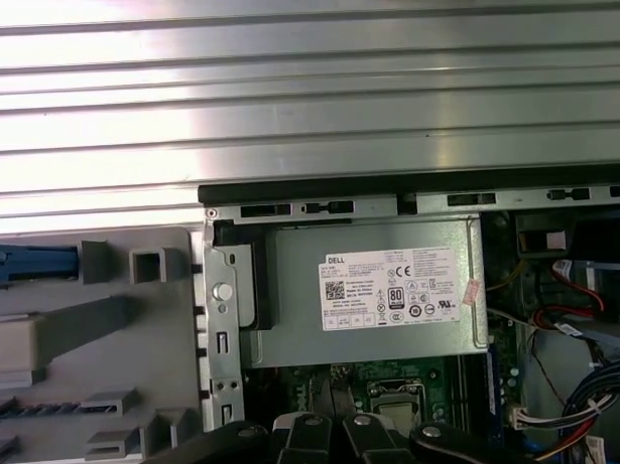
How far back from the lens is the surface at 302,132? A rough figure will do.
Answer:
The photo places the surface at 302,132 at a depth of 15 inches.
Range to the surface at 180,320? A rough figure will do.
Answer:
The distance from the camera to the surface at 180,320 is 14 inches.
Is the surface at 204,427 at less than 9 inches from the camera? Return a boolean.
Answer:
False
How far away does the surface at 432,94 sit from the point where this was shot? A rough figure will do.
Answer:
The surface at 432,94 is at a depth of 15 inches.
Give the depth of the surface at 280,158 relative to the camera. A rough figure will do.
Answer:
The photo places the surface at 280,158 at a depth of 15 inches.
Estimate, in the real 3D scene, the distance from the surface at 180,320 to the surface at 179,429. A rough figure will do.
Answer:
From the surface at 180,320 to the surface at 179,429 it is 4 inches.
Along the viewing direction, how far away is the surface at 176,367? A rough figure will do.
Answer:
The camera is separated from the surface at 176,367 by 14 inches.
How far off is the surface at 179,429 from whoever took this picture? A rough figure will do.
Answer:
The surface at 179,429 has a depth from the camera of 13 inches.
